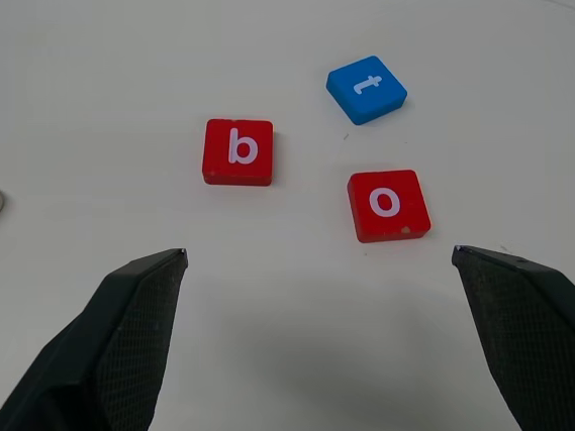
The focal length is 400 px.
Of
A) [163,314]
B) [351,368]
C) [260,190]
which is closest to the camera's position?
[163,314]

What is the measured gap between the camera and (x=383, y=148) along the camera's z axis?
0.669 ft

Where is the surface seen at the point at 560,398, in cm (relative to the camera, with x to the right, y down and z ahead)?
(4.5, 3.0, 6.5)

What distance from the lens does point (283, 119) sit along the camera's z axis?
20.8cm

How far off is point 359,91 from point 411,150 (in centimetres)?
4.0

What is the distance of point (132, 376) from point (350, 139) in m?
0.164

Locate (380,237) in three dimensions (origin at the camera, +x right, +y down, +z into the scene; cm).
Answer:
(4.0, 1.0, 17.3)

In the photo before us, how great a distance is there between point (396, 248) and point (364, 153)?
0.171ft

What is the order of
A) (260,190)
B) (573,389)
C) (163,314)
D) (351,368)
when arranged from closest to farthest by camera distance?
(573,389) → (163,314) → (351,368) → (260,190)

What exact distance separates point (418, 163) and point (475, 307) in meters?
0.120

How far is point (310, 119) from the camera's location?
0.686 feet

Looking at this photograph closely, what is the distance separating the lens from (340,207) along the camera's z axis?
188mm

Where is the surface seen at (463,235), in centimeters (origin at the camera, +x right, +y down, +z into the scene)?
(8.1, 0.9, 18.4)

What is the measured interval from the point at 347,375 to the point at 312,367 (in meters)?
0.013

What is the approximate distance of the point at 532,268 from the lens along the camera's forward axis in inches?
3.09

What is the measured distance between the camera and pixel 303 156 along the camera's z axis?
7.86 inches

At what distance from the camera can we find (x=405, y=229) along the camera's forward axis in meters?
0.171

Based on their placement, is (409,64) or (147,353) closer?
(147,353)

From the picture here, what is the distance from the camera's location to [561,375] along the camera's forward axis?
2.57 inches

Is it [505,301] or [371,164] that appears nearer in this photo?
[505,301]

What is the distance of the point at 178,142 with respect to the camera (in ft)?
0.645

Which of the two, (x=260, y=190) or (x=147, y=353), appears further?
(x=260, y=190)

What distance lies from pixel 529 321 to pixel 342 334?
8.7cm
